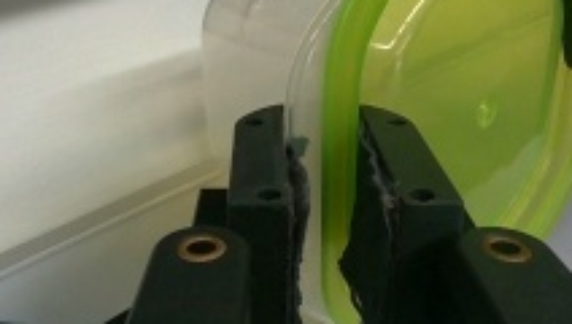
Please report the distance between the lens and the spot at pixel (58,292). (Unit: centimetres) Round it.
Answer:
16
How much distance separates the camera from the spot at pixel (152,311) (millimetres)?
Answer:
61
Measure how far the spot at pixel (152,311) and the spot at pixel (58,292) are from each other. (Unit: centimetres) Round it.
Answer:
11
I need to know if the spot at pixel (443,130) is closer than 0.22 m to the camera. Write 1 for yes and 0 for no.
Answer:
1
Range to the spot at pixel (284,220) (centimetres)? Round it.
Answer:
8
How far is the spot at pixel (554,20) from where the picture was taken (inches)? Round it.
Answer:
6
